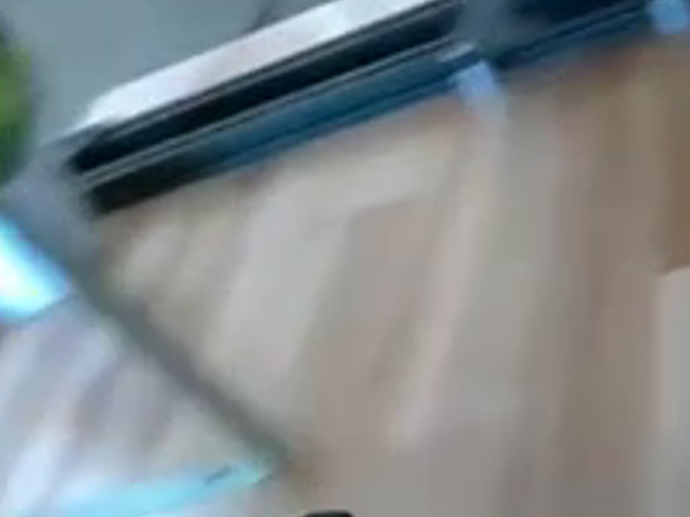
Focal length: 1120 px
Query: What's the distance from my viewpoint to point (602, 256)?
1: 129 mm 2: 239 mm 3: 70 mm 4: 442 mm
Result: 4
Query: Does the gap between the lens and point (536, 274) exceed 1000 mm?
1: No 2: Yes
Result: 1
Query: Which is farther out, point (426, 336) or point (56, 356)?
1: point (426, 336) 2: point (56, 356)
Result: 2
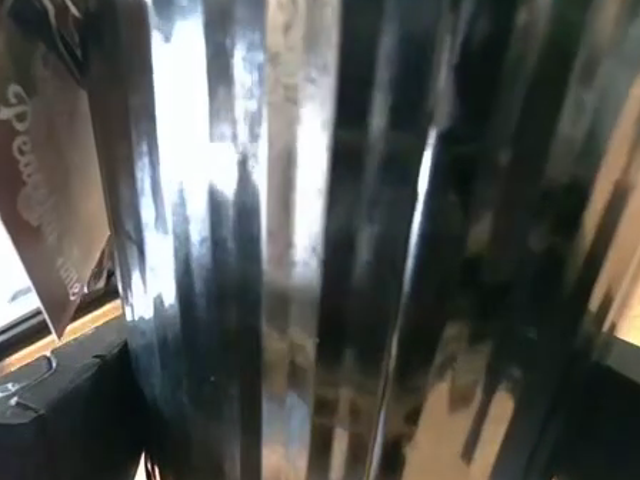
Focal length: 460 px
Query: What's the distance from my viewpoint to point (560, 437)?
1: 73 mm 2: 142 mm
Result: 1
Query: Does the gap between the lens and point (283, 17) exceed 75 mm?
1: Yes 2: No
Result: 2
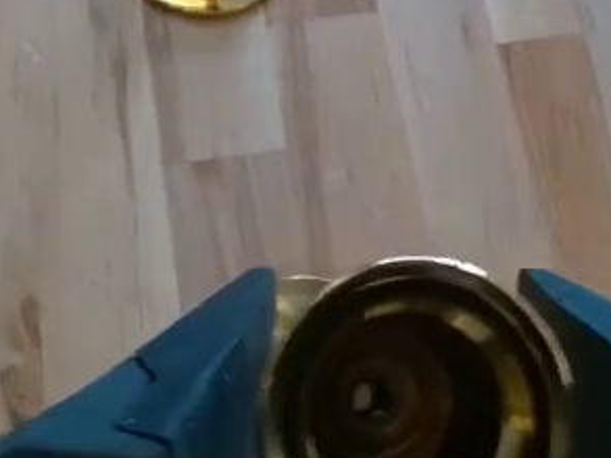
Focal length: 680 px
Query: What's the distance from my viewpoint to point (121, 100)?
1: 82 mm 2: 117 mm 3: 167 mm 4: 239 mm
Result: 4
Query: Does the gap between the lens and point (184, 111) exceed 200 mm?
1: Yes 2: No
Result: 1
